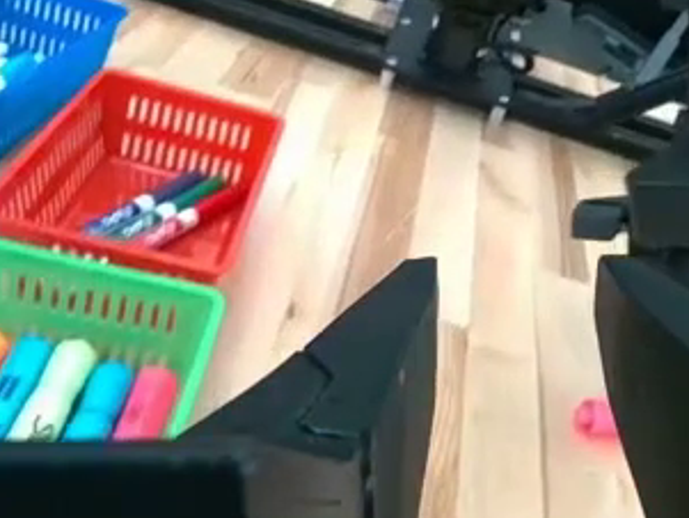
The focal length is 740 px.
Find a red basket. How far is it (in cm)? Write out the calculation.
Location: (138, 131)
Opposite edges: (29, 145), (252, 206)
Size in the image = sqrt((252 - 29)^2 + (206 - 145)^2) = 231 px
Actual size: about 13.5 cm
Distance = focal length * actual size / size in the image = 740 * 13.5 / 231 = 43.2 cm
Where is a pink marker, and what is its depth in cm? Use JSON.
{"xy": [154, 390], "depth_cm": 31.9}
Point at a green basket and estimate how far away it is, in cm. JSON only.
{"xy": [1, 285], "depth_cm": 31.2}
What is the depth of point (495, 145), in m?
0.651
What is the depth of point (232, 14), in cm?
67.4
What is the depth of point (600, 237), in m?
0.405
